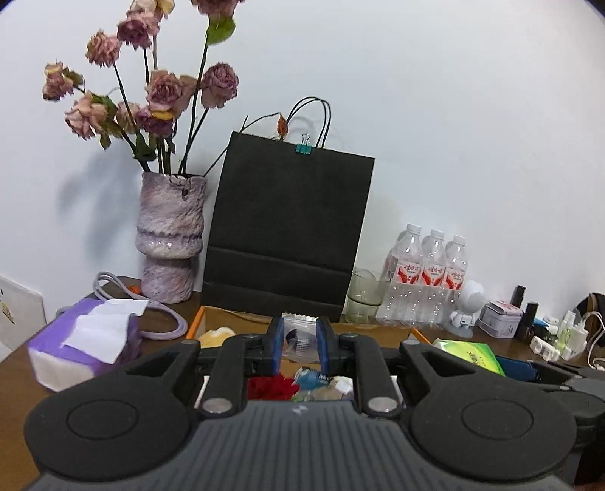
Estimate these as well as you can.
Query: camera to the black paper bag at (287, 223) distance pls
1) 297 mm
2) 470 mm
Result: 2) 470 mm
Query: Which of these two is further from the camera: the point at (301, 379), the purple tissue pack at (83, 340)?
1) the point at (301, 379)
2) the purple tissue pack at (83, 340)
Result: 1) the point at (301, 379)
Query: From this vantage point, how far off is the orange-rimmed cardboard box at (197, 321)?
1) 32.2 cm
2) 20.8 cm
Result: 1) 32.2 cm
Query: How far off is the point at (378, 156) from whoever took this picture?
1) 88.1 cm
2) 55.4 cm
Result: 2) 55.4 cm
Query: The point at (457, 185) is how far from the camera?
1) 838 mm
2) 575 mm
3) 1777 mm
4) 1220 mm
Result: 2) 575 mm
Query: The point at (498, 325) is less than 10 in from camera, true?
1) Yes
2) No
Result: 2) No
